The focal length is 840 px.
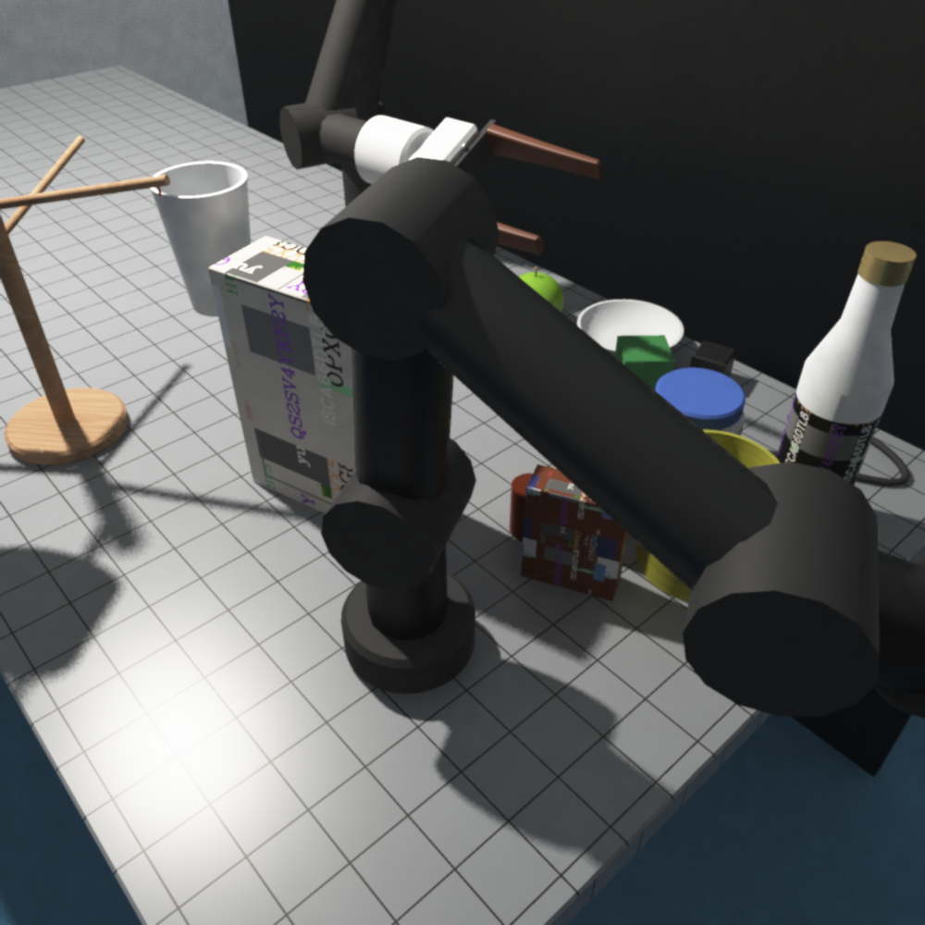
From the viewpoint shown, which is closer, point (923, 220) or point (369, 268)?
point (369, 268)

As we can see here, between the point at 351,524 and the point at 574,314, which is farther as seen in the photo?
the point at 574,314

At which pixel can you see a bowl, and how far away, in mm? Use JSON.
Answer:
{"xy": [628, 322], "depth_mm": 911}

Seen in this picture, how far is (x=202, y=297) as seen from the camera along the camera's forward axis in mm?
667

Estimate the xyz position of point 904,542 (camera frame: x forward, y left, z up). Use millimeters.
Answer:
(664, -347, -63)

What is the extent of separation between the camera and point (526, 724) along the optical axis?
0.540 metres

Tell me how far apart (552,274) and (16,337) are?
1.975 ft

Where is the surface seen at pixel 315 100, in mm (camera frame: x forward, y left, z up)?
(767, 133, 329)

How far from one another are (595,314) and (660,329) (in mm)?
71

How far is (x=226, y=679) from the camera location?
1.859ft

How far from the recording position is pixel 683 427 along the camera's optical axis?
1.121ft

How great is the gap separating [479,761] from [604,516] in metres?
0.178

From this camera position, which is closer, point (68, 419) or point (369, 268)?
point (369, 268)

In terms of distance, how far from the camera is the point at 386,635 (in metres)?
0.549

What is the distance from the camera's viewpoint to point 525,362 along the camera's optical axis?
0.352m

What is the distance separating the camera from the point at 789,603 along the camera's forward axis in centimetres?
29.5

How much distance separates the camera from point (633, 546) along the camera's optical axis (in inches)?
26.05

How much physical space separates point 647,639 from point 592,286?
863 mm

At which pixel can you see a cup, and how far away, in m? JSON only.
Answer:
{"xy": [203, 222], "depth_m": 0.619}
